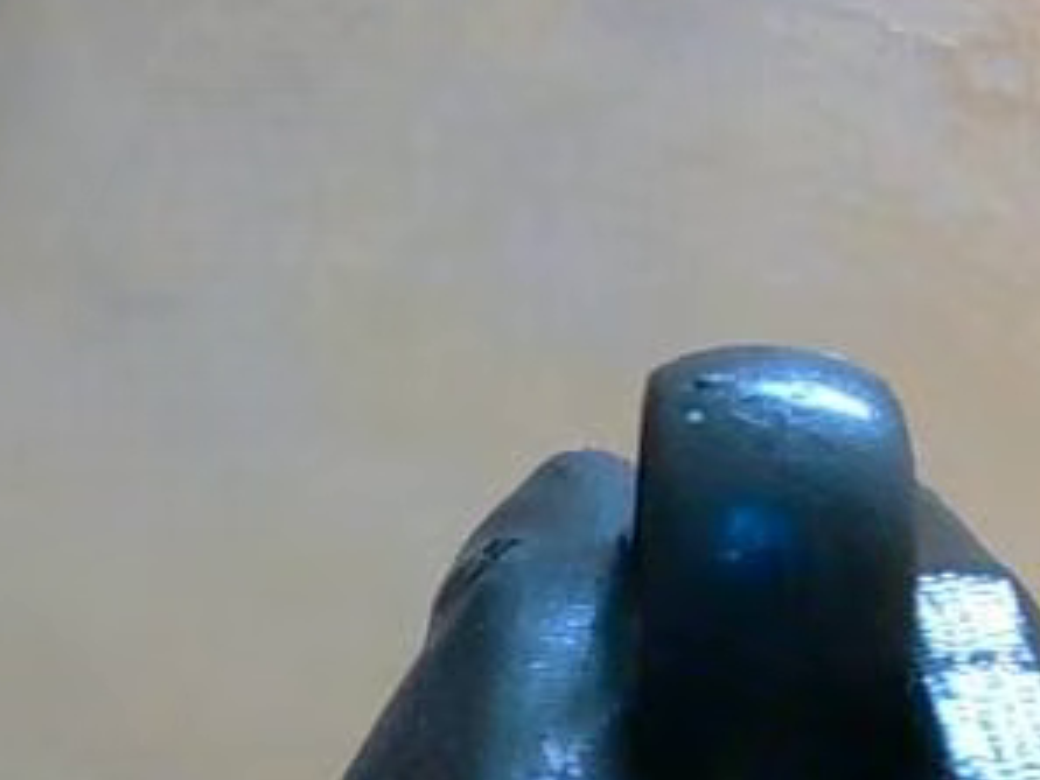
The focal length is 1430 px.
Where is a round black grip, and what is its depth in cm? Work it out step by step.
Position in the image: (779, 459)
Opposite edges: (637, 666), (907, 675)
Size in the image = sqrt((907 - 637)^2 + (675 - 666)^2) = 270 px
Real size ≈ 1.3 cm
Distance = focal length * real size / size in the image = 1430 * 1.3 / 270 = 6.9 cm
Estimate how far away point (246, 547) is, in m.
0.547
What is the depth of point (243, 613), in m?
0.548
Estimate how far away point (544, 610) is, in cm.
7.1
